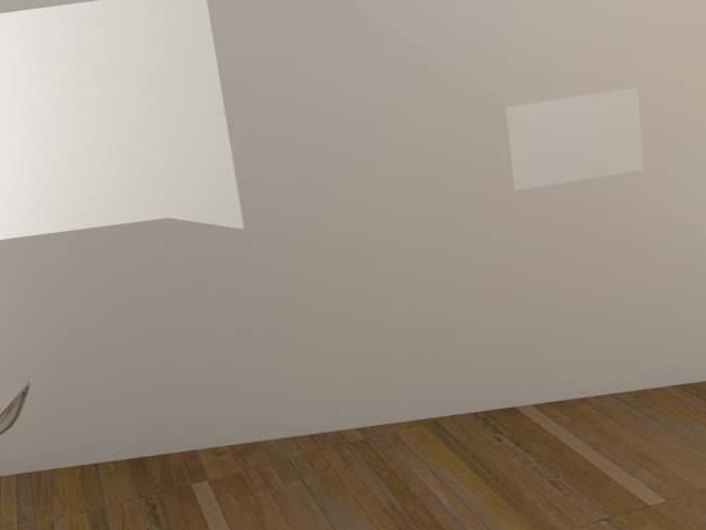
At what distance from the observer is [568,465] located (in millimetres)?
3233

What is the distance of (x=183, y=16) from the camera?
127 inches

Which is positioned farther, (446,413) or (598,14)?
(446,413)

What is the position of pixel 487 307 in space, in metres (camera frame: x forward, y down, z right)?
(3.59, 0.15, 0.49)

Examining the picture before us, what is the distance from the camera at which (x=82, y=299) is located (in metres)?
3.46

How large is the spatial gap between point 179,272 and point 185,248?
3.5 inches

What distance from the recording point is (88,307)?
11.4ft

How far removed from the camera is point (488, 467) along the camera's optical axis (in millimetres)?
3276

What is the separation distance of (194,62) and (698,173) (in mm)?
1823

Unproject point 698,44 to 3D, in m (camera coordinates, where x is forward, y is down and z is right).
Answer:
(3.40, -0.76, 1.20)

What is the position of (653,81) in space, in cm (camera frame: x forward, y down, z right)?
(342, -64, 105)

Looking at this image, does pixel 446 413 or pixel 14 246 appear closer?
pixel 14 246

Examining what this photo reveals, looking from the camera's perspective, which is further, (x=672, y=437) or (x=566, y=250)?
(x=566, y=250)

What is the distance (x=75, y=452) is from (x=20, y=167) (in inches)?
42.2

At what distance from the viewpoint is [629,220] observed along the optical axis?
354cm

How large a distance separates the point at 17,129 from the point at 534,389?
208cm

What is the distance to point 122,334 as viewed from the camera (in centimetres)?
351

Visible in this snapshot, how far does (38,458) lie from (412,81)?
1.93 metres

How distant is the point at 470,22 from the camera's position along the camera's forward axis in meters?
3.31

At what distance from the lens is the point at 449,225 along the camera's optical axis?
3498 mm

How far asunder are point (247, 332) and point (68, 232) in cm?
73
